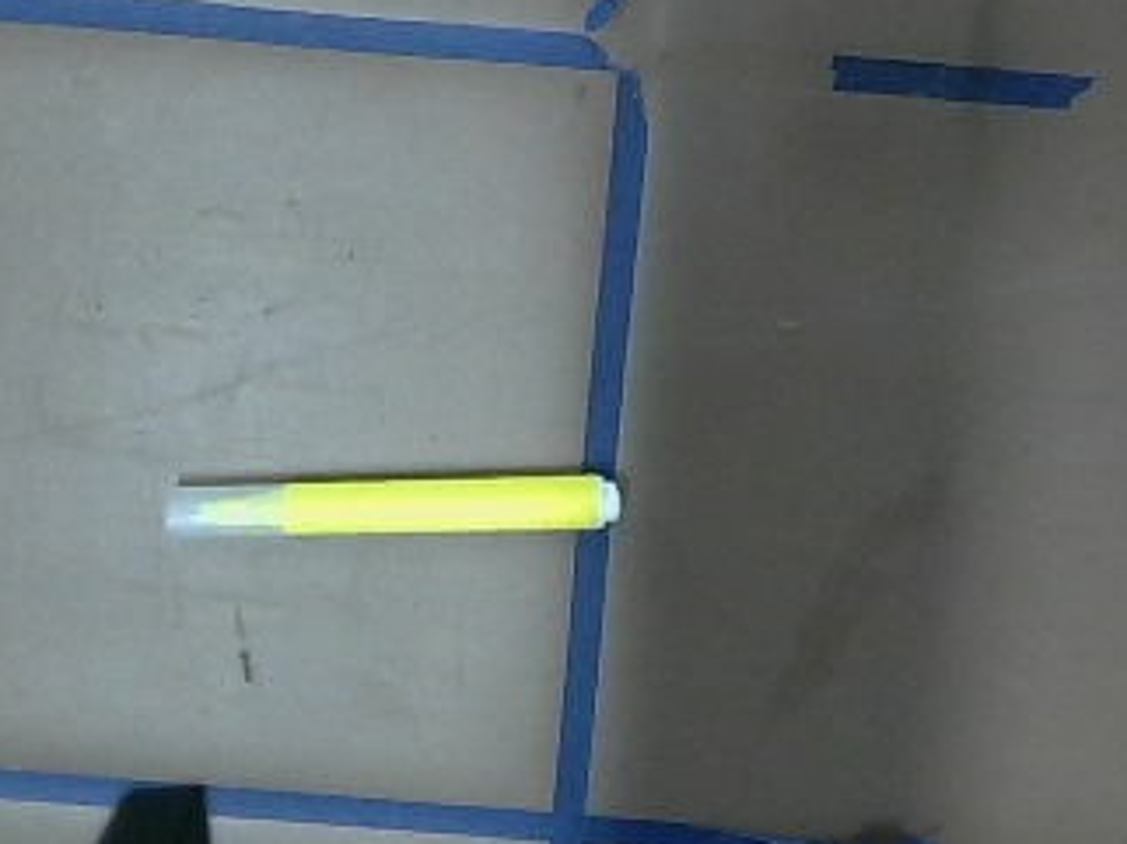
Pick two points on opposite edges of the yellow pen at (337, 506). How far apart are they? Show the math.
Real span ≈ 13.5 cm
Endpoints: (165, 511), (617, 500)
Span in the image = sqrt((617 - 165)^2 + (511 - 500)^2) = 452 px
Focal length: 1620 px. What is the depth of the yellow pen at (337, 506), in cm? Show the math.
Depth = focal length * real span / span in the image = 1620 * 13.5 / 452 = 48.4 cm
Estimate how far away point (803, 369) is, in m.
0.478
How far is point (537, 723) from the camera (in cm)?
49.6
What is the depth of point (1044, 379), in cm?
47.8
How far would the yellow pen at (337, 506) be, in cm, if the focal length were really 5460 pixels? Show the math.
Depth = focal length * real span / span in the image = 5460 * 13.5 / 452 = 163.1 cm
